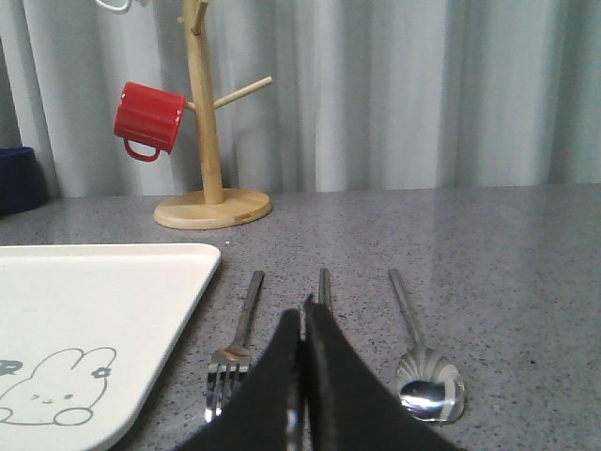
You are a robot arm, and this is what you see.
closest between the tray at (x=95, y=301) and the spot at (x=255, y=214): tray at (x=95, y=301)
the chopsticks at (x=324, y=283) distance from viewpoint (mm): 395
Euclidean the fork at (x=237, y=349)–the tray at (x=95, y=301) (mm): 161
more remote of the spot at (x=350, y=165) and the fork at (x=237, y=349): spot at (x=350, y=165)
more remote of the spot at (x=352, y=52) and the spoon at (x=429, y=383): spot at (x=352, y=52)
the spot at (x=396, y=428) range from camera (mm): 65
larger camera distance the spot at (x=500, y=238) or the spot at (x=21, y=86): spot at (x=21, y=86)
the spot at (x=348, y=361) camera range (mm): 86
